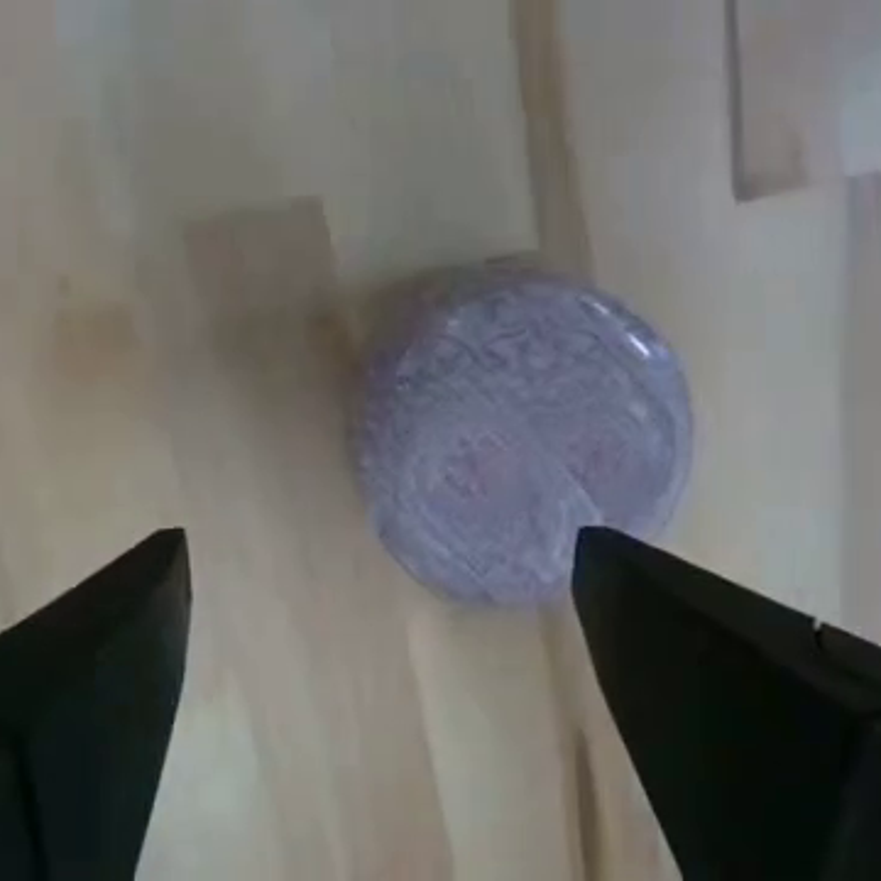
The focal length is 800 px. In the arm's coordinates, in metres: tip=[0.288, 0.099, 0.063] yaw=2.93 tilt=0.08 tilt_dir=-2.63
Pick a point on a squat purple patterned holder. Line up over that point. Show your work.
Squat purple patterned holder: pixel (520, 439)
Going straight down, the gripper lands at: (372, 487)
Gap right in the image ≈ 0.026 m
Gap up in the image ≈ 0.009 m
Image right, in the arm's axes = (cos(yaw), sin(yaw)) = (cos(2.93), sin(2.93)) = (-0.978, 0.210)
Image up, in the arm's axes = (-sin(yaw), cos(yaw)) = (-0.210, -0.978)
Move = gap right × image right + gap up × image up = 0.026 × (-0.978, 0.210) + 0.009 × (-0.210, -0.978) = (-0.027, -0.003) m
New position = tip + move = (0.288, 0.099) + (-0.027, -0.003) = (0.261, 0.096) m
Length of the move = √((-0.027)² + (-0.003)²) = 0.027 m
Lined up before the move (within 0.02 m)? 0.027 ≥ 0.02, so no
